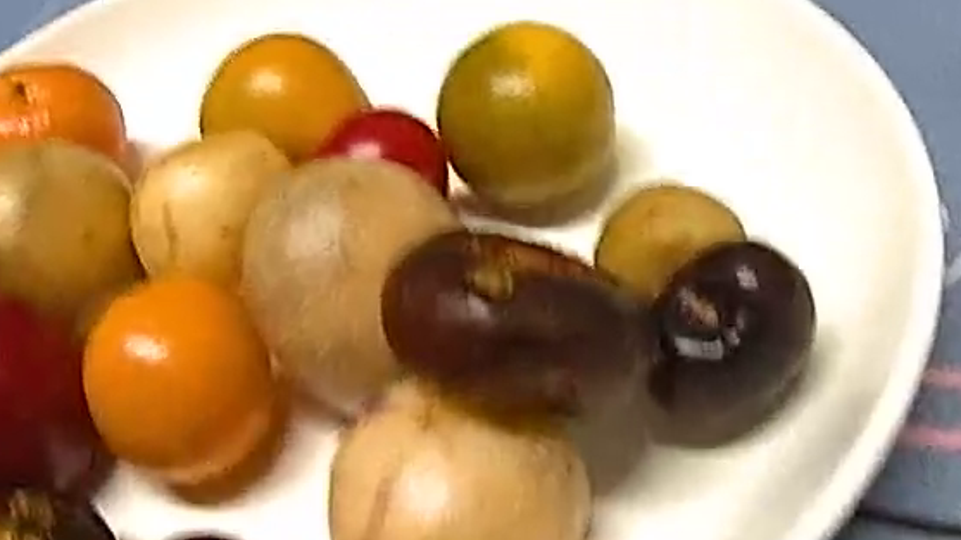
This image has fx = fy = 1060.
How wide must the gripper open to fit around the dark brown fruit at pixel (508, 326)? 24 millimetres
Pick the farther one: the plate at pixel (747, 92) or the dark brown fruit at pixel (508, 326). The plate
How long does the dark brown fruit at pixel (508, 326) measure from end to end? 38 millimetres
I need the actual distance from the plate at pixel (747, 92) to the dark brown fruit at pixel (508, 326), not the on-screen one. 113 millimetres
